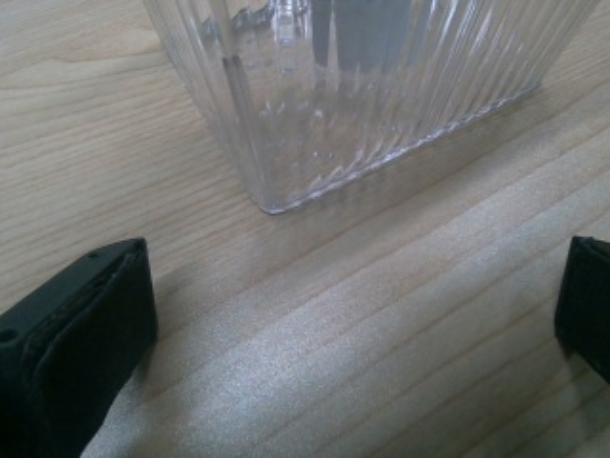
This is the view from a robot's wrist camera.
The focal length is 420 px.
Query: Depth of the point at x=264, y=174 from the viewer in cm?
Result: 9.6
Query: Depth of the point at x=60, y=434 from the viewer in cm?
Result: 6.1
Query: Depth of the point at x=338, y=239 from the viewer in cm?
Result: 10.7
